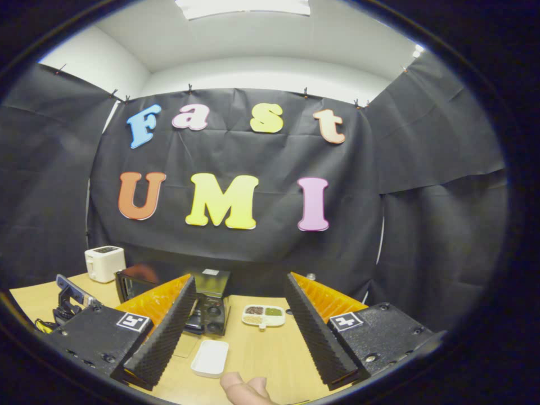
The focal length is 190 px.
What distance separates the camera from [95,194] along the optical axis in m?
0.776

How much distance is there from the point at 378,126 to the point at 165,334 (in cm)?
137.5

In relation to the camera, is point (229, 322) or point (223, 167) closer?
point (229, 322)

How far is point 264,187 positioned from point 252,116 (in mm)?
539

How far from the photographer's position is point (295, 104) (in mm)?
1075

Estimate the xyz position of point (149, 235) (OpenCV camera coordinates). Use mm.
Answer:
(-650, 209, 810)

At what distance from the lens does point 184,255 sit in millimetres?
807

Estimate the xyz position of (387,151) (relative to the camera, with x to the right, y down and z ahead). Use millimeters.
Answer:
(736, -348, 902)

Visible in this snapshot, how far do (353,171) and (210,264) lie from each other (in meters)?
1.000

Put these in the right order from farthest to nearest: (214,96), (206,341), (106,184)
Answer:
1. (214,96)
2. (106,184)
3. (206,341)

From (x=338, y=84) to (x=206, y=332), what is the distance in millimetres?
1957

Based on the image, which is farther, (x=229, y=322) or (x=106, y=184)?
(x=106, y=184)

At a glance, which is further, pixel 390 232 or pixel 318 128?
pixel 318 128

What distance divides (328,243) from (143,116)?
1.497 meters

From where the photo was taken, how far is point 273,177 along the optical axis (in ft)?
3.163

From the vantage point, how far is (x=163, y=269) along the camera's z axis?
0.498 metres

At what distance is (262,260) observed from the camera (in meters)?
0.861

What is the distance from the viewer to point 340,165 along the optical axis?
0.976 m

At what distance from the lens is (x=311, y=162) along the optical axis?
994mm

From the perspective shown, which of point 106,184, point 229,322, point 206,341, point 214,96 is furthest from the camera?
point 214,96

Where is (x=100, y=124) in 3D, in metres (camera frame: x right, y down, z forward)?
(-1.154, -0.660, 0.728)

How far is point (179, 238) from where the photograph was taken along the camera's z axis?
2.734 ft

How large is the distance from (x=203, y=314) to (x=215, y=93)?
1366 millimetres
